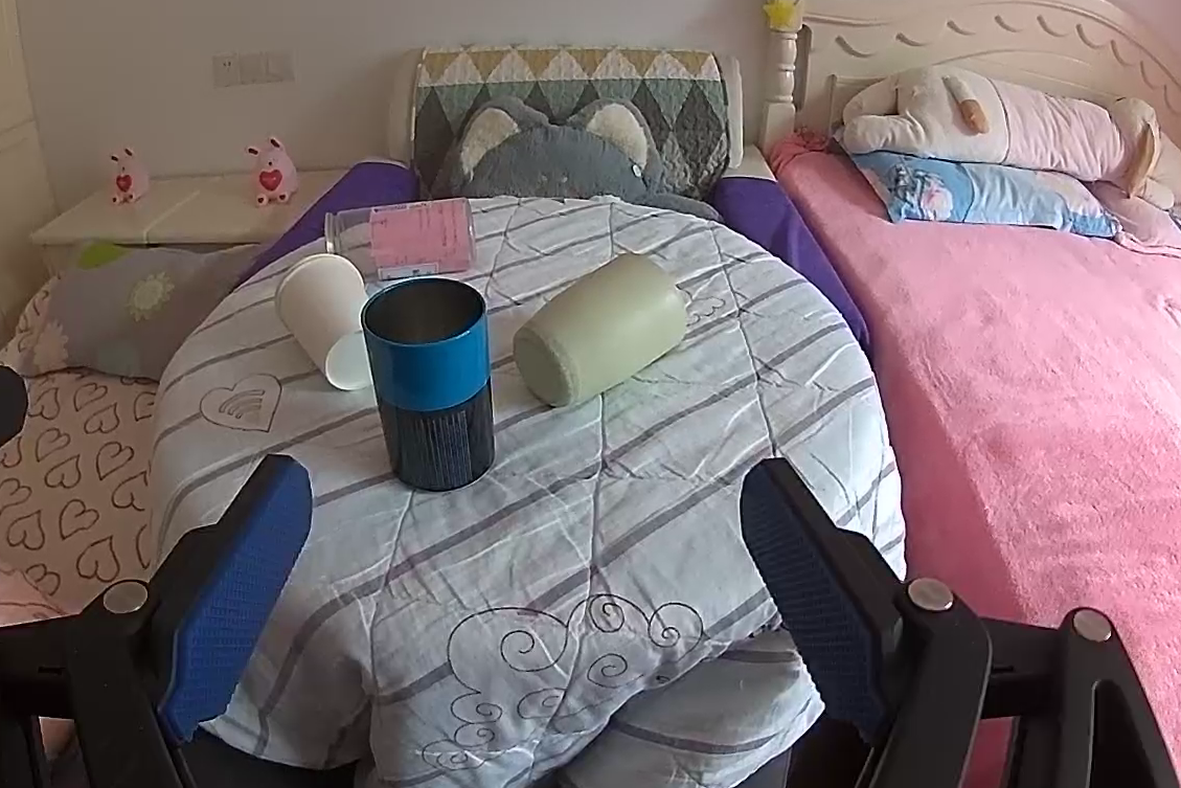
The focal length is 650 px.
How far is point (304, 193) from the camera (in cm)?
151.8
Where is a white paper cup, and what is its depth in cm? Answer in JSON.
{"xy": [323, 314], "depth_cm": 44.6}
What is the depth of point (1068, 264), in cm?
89.3
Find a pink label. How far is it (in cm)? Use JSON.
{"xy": [405, 238], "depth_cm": 57.2}
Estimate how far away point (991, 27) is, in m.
1.170
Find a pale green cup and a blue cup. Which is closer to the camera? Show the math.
Pale green cup: pixel (600, 342), depth ~ 41.5 cm
Blue cup: pixel (428, 382), depth ~ 32.3 cm
Compare the depths: 32.3 < 41.5
Closer to the camera: blue cup
